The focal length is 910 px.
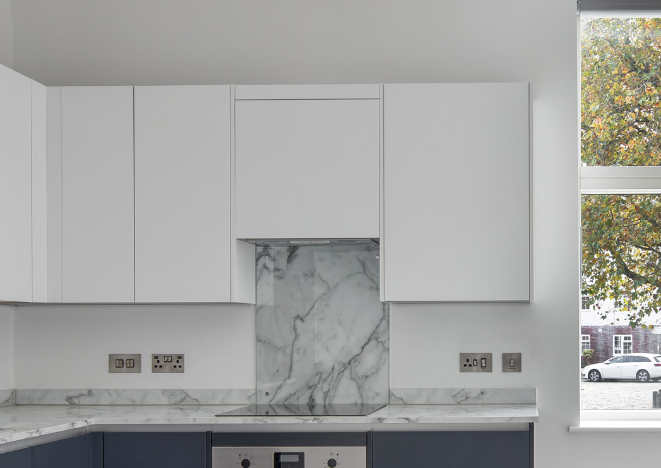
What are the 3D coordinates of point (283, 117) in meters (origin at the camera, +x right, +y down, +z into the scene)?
(-0.16, -0.43, 3.49)

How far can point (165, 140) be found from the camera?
11.7 ft

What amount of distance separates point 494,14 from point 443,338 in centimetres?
134

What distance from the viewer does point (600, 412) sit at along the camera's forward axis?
3.68m

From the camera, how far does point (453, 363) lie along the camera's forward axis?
3.62 m

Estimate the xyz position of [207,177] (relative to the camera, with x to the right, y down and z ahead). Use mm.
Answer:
(-443, -206, 3518)

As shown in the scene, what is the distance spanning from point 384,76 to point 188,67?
810 millimetres

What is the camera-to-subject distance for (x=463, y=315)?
362 centimetres

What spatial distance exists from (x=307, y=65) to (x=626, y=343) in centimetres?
177

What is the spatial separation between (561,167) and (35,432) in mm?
2123

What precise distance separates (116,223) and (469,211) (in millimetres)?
1321

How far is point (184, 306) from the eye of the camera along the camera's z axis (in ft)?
12.6

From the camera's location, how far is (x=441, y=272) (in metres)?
3.38

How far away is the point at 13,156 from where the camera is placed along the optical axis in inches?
134

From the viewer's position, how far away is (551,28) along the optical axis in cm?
364

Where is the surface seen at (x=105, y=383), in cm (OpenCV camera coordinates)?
(-89, 61, 386)

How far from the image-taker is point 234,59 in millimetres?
3862

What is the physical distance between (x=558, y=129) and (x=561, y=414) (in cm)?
115
